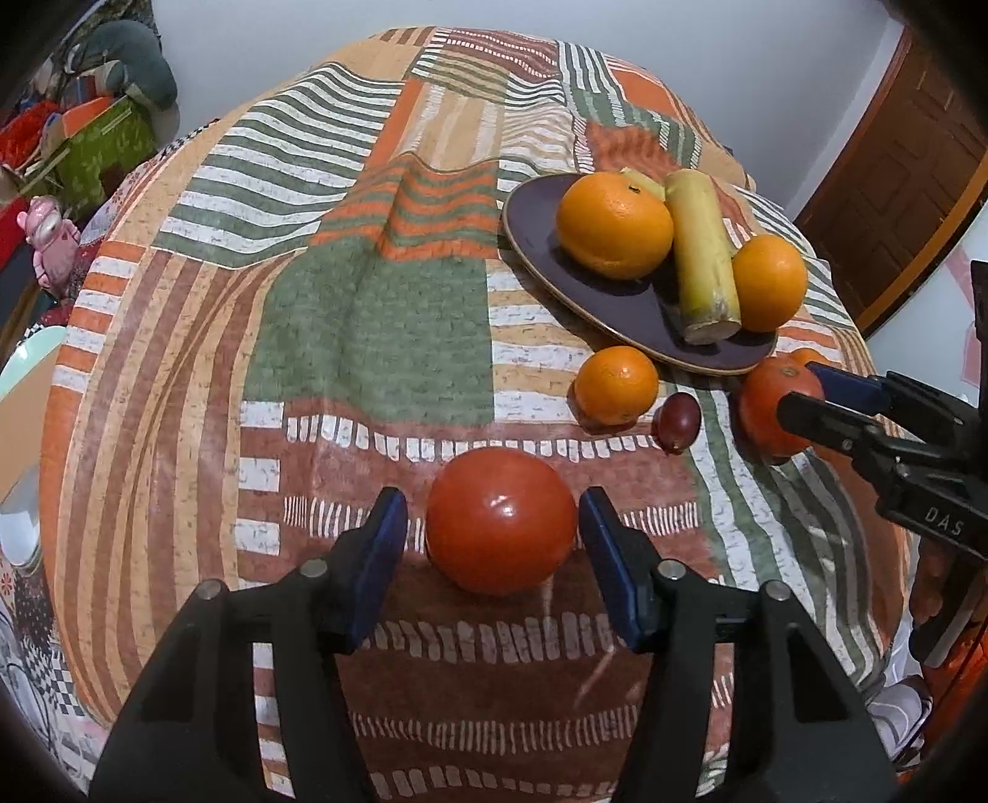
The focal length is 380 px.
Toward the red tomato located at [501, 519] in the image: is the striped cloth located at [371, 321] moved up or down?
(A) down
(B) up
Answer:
A
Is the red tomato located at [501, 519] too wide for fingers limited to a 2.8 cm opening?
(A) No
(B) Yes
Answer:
B
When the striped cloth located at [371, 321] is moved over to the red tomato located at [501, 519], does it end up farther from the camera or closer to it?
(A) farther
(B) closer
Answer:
B
